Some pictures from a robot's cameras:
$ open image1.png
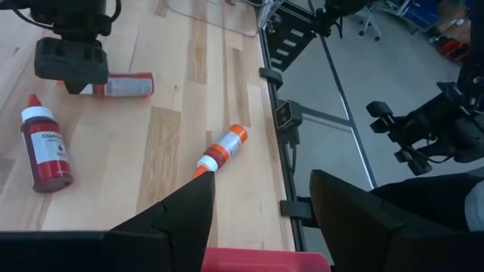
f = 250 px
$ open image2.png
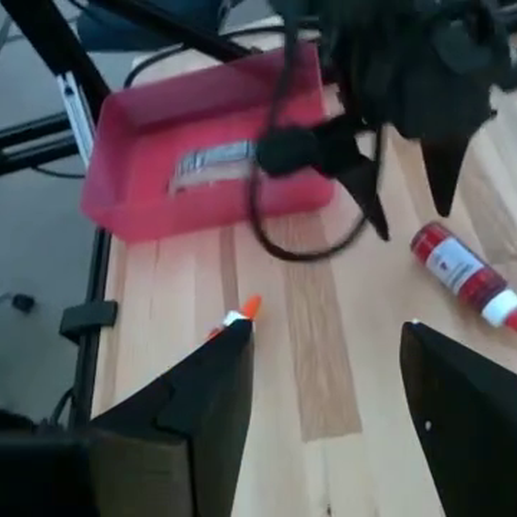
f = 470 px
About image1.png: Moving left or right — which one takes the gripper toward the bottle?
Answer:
left
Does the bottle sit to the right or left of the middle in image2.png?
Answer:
right
